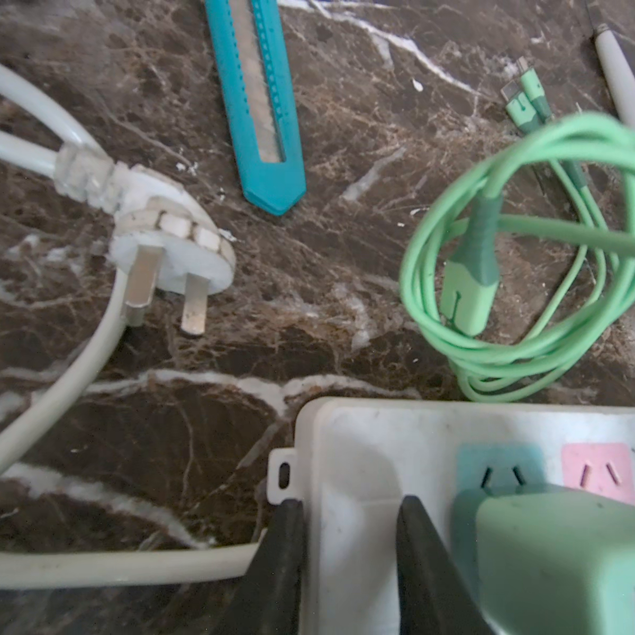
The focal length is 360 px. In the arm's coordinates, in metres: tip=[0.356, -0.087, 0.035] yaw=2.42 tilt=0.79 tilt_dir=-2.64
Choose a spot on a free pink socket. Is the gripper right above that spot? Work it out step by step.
Free pink socket: at (597, 464)
Where the gripper would land: (344, 523)
Error right in the picture ≈ 0.093 m
Error up in the picture ≈ 0.011 m
Picture right, in the arm's axes = (cos(yaw), sin(yaw)) = (cos(2.42), sin(2.42)) = (-0.751, 0.661)
Picture up, in the arm's axes = (-sin(yaw), cos(yaw)) = (-0.661, -0.751)
Move = error right * picture right + error up * picture up = 0.093 * (-0.751, 0.661) + 0.011 * (-0.661, -0.751) = (-0.077, 0.053) m
Target = tip + move = (0.356, -0.087) + (-0.077, 0.053) = (0.279, -0.034) m
Distance to move = sqrt((-0.077)^2 + 0.053^2) = 0.093 m
Lined up (within 0.02 m)? 0.093 >= 0.02, so no
